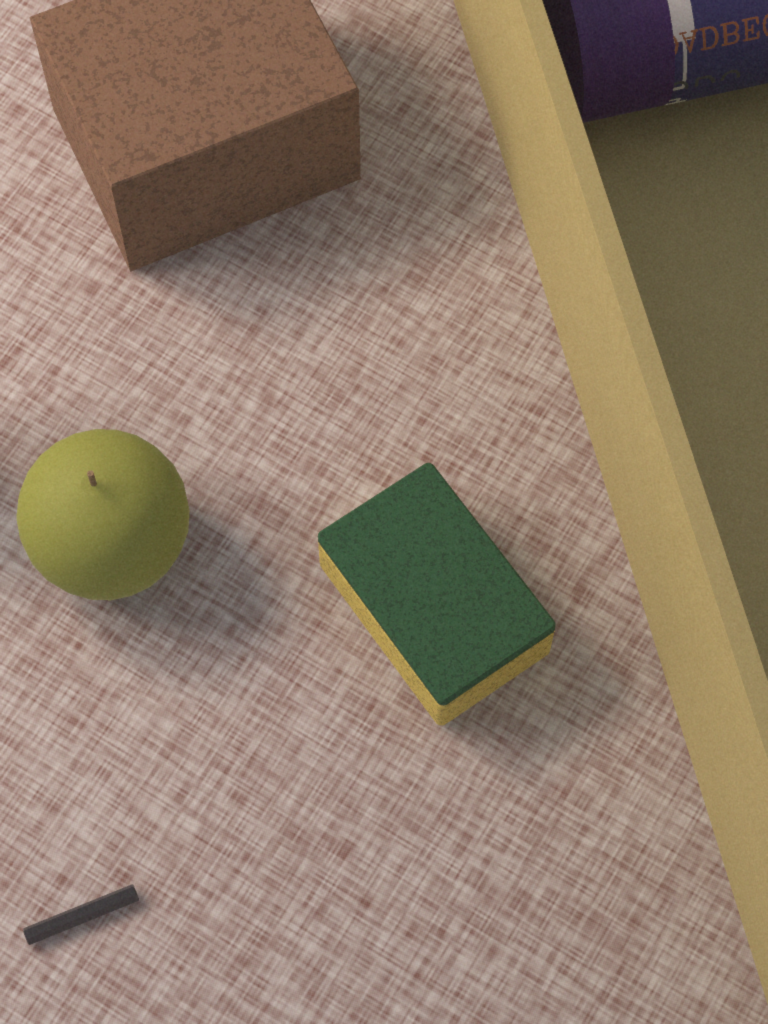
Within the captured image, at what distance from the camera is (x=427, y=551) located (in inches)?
33.52

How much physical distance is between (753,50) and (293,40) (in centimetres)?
19.5

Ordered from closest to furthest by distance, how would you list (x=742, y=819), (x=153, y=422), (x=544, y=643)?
1. (x=742, y=819)
2. (x=544, y=643)
3. (x=153, y=422)

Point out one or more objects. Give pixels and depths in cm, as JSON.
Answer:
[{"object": "box", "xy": [198, 113], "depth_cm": 88.3}]

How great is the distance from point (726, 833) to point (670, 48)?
12.89 inches

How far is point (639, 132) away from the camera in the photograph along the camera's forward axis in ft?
3.149

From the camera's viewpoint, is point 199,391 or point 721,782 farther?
point 199,391

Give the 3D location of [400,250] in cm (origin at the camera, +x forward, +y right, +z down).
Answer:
(94.1, 0.7, -11.4)

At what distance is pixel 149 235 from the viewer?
0.916 m

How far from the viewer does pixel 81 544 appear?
0.829 m

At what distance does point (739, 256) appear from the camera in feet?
3.072

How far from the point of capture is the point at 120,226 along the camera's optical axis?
90.0cm

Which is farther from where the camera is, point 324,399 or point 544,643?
point 324,399

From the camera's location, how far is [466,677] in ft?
2.729

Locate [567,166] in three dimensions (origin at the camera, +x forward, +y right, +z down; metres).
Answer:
(0.829, 0.070, -0.133)

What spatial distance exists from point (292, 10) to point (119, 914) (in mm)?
376

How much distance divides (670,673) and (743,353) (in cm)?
15.1

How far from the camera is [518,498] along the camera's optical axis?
896 millimetres
